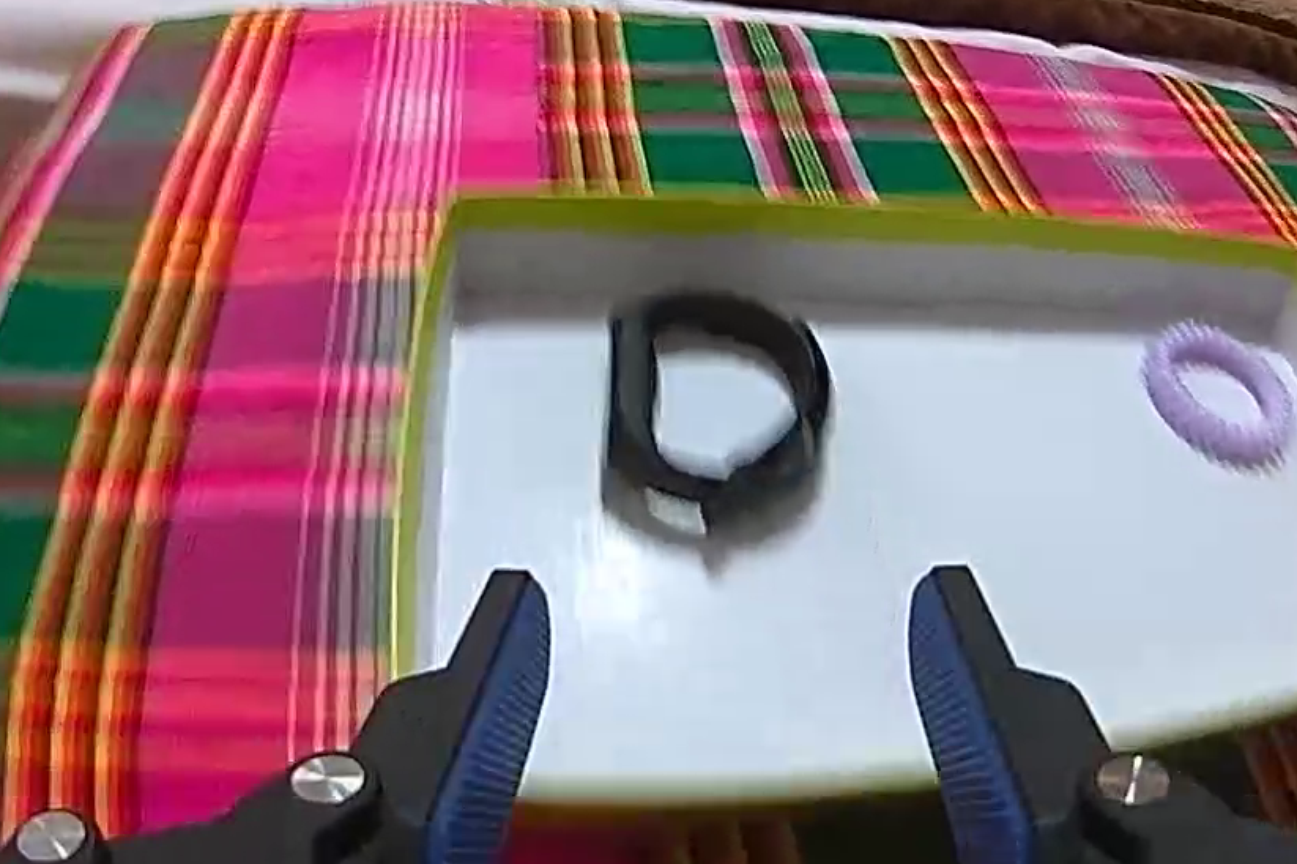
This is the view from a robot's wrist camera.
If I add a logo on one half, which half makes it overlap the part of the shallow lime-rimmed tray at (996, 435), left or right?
right
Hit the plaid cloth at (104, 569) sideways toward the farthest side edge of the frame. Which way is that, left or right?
right
